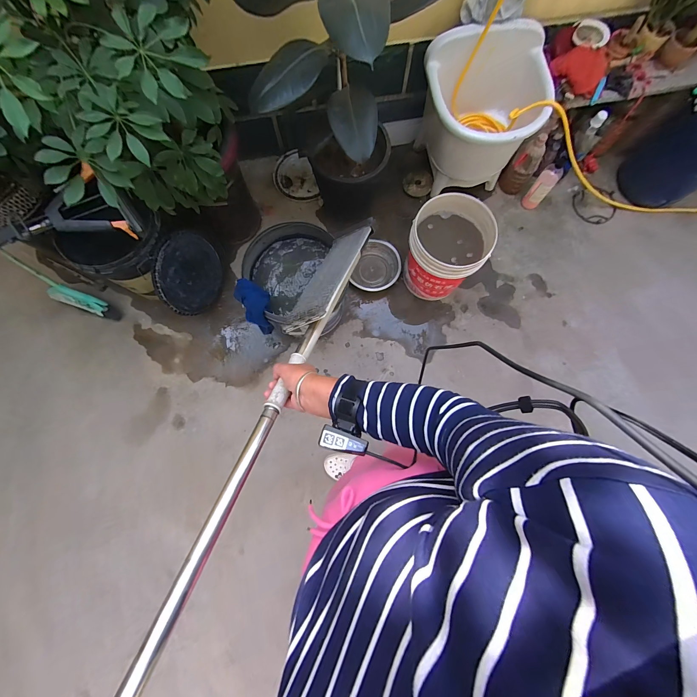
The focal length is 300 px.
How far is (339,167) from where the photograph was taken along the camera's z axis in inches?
50.54

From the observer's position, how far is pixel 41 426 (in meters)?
1.347

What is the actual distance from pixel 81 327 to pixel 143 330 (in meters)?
0.282

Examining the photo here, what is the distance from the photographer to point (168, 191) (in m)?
0.966

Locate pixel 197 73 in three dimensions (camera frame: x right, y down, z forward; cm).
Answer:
(-40.2, -73.5, 80.2)

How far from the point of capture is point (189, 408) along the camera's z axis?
136.9cm

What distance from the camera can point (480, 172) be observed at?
1440 millimetres

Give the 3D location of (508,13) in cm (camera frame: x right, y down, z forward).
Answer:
(58.2, -121.4, 109.0)

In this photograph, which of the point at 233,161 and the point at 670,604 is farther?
the point at 233,161

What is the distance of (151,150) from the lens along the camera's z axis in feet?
2.787

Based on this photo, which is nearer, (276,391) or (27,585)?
(276,391)

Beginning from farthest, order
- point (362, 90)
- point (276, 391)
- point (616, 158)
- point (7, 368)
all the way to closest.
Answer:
point (616, 158)
point (7, 368)
point (362, 90)
point (276, 391)

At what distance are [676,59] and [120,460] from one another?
289.5 centimetres

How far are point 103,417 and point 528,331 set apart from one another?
199.5cm

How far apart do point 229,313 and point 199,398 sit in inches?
16.96

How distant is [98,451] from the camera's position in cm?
128.4

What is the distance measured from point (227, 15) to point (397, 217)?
39.18 inches

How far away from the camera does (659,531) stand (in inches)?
5.09

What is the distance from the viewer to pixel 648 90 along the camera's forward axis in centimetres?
126.4

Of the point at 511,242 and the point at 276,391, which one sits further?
the point at 511,242

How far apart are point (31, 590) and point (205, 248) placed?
1548 mm

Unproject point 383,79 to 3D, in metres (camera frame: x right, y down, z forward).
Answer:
(0.155, -1.202, 1.343)

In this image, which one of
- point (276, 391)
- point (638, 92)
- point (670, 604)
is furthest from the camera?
point (638, 92)
